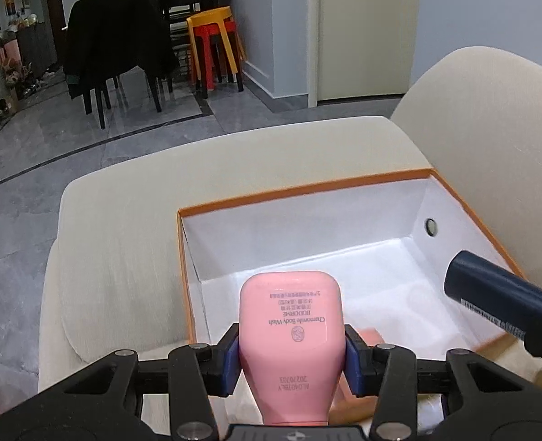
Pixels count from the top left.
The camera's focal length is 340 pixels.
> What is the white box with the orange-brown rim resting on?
The white box is resting on a cream-coloured padded seat.
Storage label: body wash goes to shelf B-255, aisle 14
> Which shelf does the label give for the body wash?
Shelf B-255
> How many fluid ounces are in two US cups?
16 fluid ounces
> Less than 59 centimetres from the camera: is that where the spot at 294,202 is?
Yes.
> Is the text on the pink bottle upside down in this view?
Yes, the text on the pink bottle is upside down.
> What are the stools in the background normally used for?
Sitting on
> How far away from the viewer does the pink body wash bottle at 292,334 sit, in centimeters? Reply in plain English.
The pink body wash bottle at 292,334 sits about 11.7 centimetres away.
